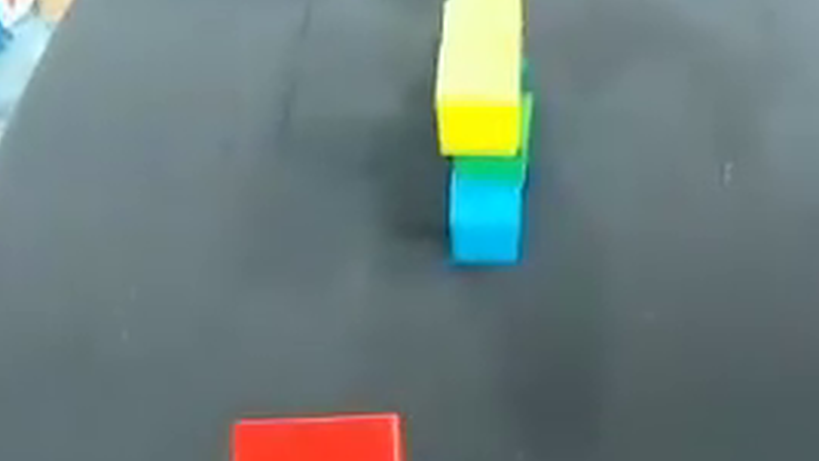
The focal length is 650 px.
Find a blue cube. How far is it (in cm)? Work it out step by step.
Position in the image: (484, 206)
Edge pixels: (485, 178), (485, 264)
Span in the image = 264 − 178 = 86 px
Actual span ≈ 3.9 cm
Depth = focal length × actual span / span in the image = 650 × 3.9 / 86 = 29.5 cm
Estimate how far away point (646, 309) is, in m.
0.261
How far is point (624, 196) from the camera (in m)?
0.291
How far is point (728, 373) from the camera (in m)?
0.237
